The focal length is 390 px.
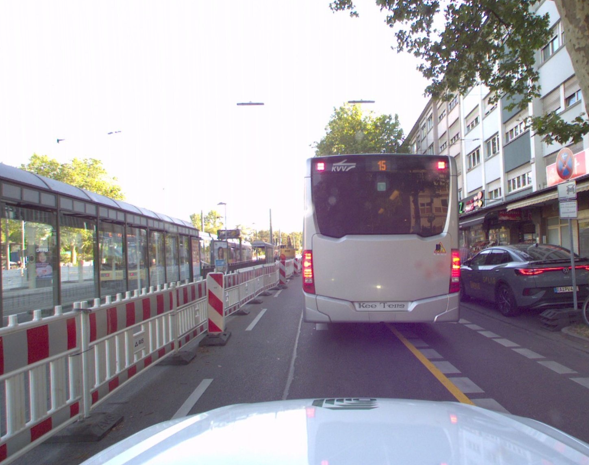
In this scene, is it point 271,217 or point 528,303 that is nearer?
point 528,303

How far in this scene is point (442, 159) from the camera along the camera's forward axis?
19.9 feet

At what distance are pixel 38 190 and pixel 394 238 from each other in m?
6.03

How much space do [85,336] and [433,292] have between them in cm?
458

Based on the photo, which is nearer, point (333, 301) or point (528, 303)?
point (333, 301)

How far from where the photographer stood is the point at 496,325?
7.37 metres

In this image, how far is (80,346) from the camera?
3562 mm

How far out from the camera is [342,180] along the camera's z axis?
6196mm

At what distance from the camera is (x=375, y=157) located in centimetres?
629

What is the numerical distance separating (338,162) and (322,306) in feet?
7.39

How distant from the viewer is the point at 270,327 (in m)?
8.11

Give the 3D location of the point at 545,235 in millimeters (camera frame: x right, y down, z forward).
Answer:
(12099, 122, 17688)

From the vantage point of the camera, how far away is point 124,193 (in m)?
65.3

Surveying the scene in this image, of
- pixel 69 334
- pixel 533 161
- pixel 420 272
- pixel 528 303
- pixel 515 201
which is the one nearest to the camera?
pixel 69 334

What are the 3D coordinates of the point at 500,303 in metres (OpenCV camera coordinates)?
(4.80, 1.63, 8.59)

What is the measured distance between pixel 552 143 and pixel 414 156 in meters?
2.81

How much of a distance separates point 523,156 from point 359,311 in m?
17.6

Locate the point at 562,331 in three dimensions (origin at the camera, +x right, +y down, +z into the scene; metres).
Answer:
(4.63, 1.67, 6.23)

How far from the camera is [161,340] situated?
534 centimetres

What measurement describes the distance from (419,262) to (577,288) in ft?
13.5

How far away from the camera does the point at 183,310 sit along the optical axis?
6634 mm

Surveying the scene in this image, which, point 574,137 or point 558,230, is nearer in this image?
point 574,137

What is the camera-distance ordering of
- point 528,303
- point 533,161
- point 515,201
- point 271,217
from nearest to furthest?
point 528,303
point 515,201
point 533,161
point 271,217
